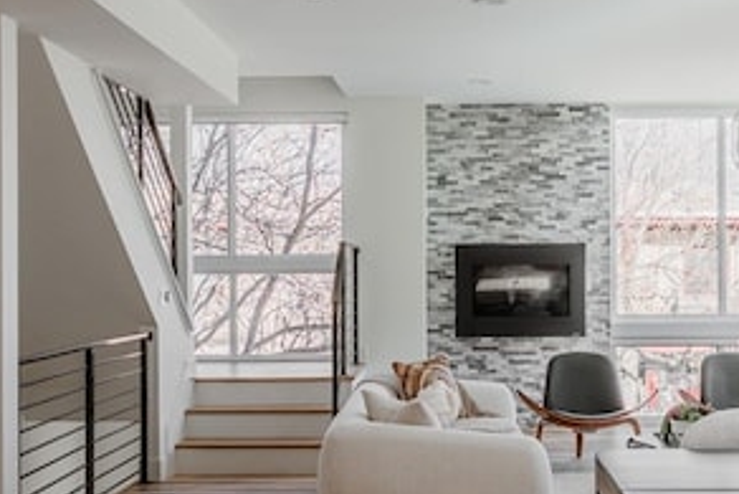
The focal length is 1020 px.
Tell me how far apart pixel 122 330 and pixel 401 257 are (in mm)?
2329

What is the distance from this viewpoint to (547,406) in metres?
7.13

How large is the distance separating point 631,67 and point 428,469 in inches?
154

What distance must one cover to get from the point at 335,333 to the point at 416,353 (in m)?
1.73

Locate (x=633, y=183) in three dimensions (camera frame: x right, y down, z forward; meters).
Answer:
(2.20, -0.52, 8.38)

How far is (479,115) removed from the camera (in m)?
8.19

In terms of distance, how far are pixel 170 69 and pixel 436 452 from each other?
8.67ft

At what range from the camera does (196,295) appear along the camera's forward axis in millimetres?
8141

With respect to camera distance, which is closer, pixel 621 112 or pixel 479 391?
pixel 479 391

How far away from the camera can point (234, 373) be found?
25.2 feet

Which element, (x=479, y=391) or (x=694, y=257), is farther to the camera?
(x=694, y=257)

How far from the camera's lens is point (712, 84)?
297 inches

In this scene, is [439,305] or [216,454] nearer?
[216,454]

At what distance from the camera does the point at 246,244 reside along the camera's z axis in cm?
816

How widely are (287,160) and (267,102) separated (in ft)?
1.57

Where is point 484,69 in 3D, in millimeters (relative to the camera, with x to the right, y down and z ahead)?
(780, -1187, 6876)

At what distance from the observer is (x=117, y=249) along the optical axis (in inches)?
235

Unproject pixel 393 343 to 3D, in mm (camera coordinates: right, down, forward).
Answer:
(194, 755, 7967)

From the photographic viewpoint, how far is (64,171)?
18.1 ft

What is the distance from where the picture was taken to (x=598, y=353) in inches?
294

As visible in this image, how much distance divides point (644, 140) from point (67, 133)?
492 cm
